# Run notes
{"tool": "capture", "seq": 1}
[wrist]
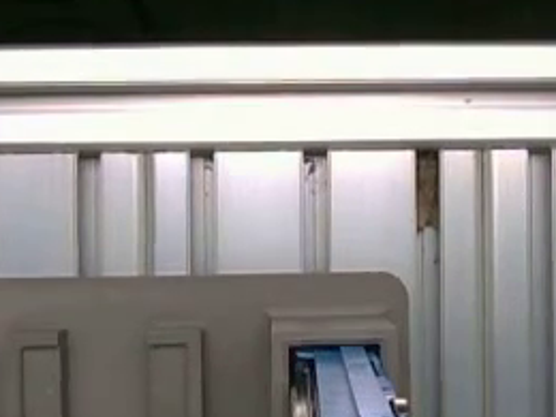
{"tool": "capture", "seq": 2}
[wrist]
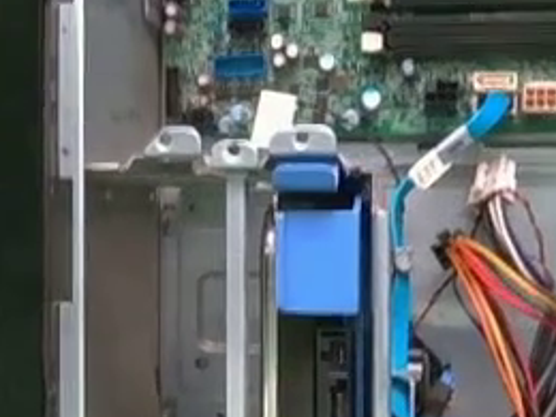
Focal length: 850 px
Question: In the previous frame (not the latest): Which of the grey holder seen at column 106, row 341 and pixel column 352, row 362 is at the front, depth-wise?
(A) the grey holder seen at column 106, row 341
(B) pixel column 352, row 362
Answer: (B) pixel column 352, row 362

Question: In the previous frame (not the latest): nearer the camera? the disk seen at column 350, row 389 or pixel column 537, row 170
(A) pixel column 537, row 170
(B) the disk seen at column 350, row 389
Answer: (B) the disk seen at column 350, row 389

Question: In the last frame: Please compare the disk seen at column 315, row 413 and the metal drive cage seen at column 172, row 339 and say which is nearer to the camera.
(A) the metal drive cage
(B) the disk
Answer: (B) the disk

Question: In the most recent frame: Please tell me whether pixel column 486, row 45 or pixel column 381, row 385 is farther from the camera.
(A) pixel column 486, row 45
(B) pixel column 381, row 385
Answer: (A) pixel column 486, row 45

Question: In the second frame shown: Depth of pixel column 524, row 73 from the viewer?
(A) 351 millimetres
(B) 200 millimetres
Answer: (A) 351 millimetres

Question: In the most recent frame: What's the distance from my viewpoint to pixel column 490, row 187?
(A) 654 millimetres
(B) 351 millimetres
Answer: (B) 351 millimetres

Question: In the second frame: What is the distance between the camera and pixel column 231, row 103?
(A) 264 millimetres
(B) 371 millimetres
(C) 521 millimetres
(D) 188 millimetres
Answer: (B) 371 millimetres

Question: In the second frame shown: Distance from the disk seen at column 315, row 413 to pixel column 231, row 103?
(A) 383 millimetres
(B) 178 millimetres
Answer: (B) 178 millimetres

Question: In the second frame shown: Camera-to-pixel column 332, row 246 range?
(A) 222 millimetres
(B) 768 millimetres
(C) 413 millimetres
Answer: (A) 222 millimetres

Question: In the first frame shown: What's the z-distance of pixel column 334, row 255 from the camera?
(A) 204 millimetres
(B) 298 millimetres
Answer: (B) 298 millimetres

